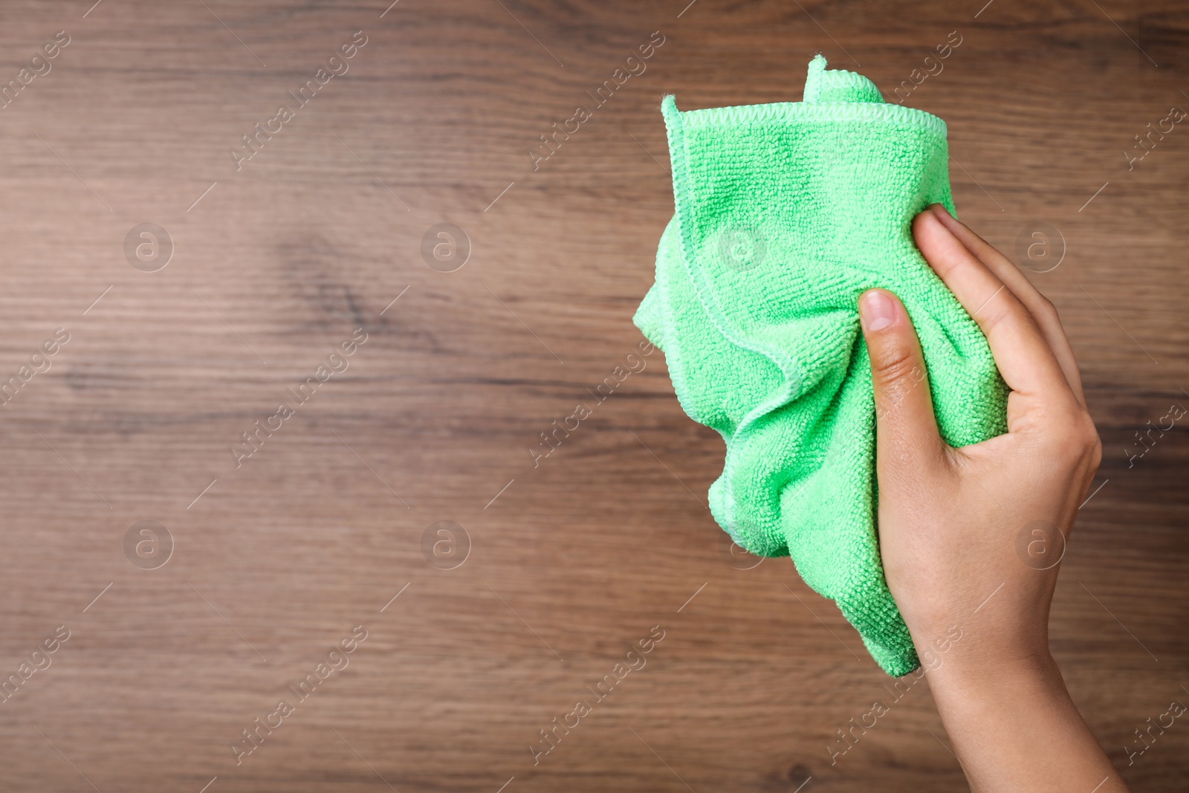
The depth at the green microfiber cloth at (800,321) is 39.1 cm.
